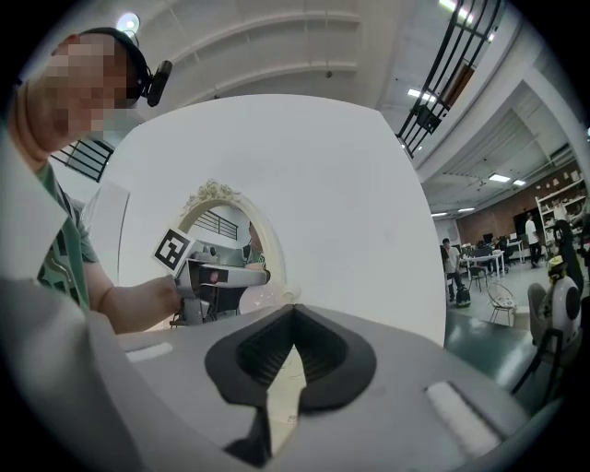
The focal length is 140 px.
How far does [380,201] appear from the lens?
0.46 metres

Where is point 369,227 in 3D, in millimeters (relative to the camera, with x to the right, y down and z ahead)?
(251, -29, 445)

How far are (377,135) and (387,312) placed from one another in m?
0.77

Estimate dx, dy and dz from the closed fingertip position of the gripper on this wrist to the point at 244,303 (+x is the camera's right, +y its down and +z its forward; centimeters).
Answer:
(-7.5, 5.7, 9.7)

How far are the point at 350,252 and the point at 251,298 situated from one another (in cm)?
33.5

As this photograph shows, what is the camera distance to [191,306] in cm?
17.5

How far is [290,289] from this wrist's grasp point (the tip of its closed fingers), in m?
0.32

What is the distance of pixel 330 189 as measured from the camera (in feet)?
1.57

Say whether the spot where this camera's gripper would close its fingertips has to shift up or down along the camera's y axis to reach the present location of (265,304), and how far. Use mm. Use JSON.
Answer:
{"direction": "down", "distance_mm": 58}

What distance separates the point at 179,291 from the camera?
16.4 centimetres

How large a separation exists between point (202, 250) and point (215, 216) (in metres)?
0.35

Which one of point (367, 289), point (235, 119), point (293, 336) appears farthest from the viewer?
point (235, 119)

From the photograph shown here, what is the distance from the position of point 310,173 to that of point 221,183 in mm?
352

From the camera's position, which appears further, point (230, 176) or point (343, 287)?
point (230, 176)

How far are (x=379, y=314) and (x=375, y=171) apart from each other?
0.54 metres

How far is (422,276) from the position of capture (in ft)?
1.30

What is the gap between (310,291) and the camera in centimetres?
40.6

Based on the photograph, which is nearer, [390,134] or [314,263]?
[314,263]

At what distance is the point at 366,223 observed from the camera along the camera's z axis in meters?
0.45

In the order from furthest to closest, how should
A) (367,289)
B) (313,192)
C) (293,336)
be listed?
1. (313,192)
2. (367,289)
3. (293,336)

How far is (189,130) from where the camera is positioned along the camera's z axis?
0.61m

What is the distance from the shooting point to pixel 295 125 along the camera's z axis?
56.4 centimetres

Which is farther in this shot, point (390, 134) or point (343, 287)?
point (390, 134)

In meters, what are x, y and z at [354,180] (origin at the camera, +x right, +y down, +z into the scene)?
(0.222, -0.211, 0.486)

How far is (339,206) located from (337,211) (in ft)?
0.07

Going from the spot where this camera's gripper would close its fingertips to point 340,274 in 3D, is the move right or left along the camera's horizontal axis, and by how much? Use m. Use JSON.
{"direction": "right", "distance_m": 0.146}

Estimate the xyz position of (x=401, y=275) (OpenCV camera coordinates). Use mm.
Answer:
(364, 137, 404)
